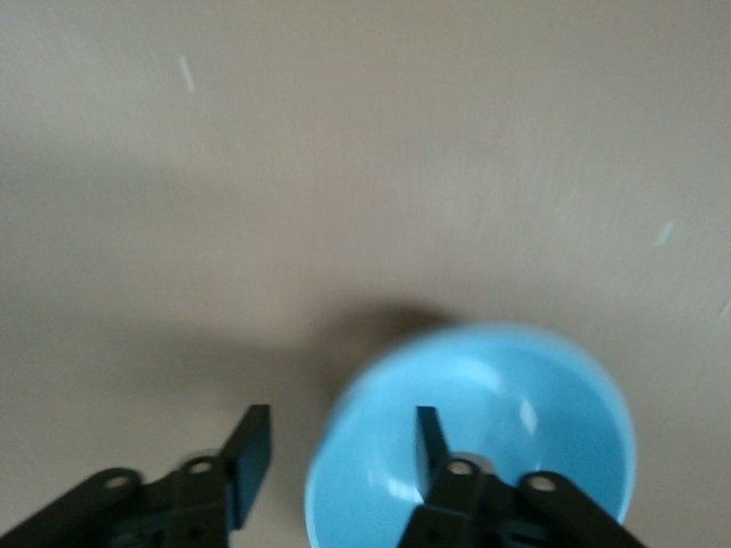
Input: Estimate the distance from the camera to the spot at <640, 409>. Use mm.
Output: 232
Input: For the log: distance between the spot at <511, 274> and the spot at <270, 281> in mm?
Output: 112
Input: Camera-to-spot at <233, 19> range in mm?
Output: 179
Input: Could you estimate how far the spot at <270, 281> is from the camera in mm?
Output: 198
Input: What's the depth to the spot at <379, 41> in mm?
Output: 187
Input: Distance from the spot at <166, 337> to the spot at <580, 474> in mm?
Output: 191
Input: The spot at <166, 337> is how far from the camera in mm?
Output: 196
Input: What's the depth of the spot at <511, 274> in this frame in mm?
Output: 210
